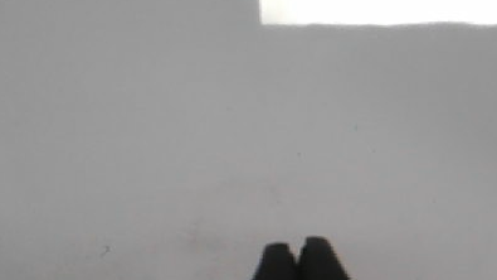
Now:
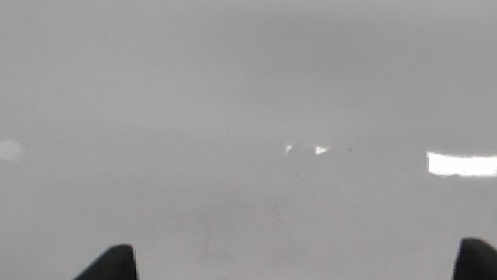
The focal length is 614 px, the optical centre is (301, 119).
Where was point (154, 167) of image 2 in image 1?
[147, 146]
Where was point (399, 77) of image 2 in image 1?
[406, 57]
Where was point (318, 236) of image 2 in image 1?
[319, 221]
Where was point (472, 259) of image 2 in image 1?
on the gripper
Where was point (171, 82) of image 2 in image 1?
[175, 62]
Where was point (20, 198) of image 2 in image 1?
[1, 179]
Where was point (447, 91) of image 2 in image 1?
[456, 70]
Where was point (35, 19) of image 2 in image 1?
[50, 5]
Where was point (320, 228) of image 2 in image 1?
[321, 212]
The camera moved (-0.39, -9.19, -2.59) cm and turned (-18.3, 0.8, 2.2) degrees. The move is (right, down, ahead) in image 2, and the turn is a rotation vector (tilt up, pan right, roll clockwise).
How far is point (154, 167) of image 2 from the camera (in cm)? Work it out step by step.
Match in image 1: (147, 146)
Lens distortion: small
With the camera's turn undone = (147, 146) rotated by (18.3, -0.8, -2.2) degrees = (129, -48)
Parallax in y = -48 - 167 = -215 px
Pixels from centre = -48 - 119 = -167 px
Depth = (focal length * move down - pixels from centre * move ahead) / parallax = (614 * (-9.19) - (-167) * (-2.59)) / (-215) = (-5642.66 - 432.53) / (-215) = -6075.19 / (-215) = 28.3 cm
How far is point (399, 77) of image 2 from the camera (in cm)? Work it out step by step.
Match in image 1: (406, 57)
Lens distortion: small
With the camera's turn undone = (406, 57) rotated by (18.3, -0.8, -2.2) degrees = (400, -159)
Parallax in y = -159 - 77 = -236 px
Pixels from centre = -159 - 119 = -278 px
Depth = (focal length * move down - pixels from centre * move ahead) / parallax = (614 * (-9.19) - (-278) * (-2.59)) / (-236) = (-5642.66 - 720.02) / (-236) = -6362.68 / (-236) = 27.0 cm
